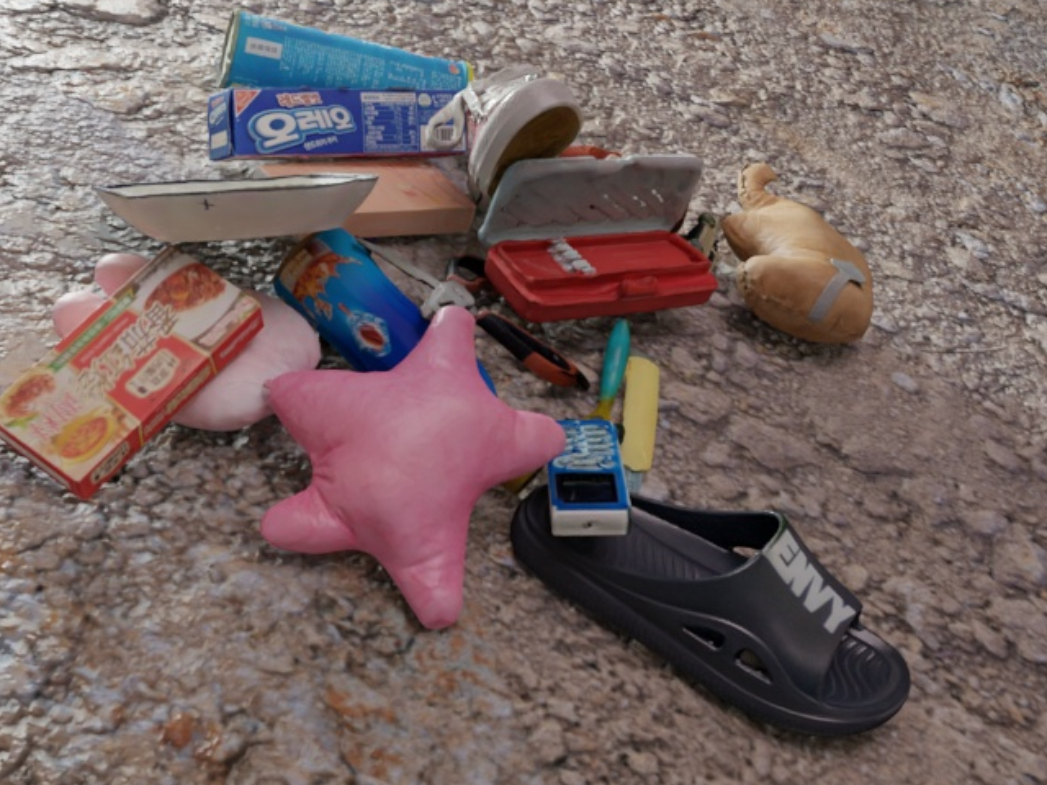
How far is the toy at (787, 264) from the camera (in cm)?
132.6
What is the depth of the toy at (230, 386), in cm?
95.4
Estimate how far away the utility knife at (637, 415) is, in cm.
108.8
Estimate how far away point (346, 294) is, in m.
1.11
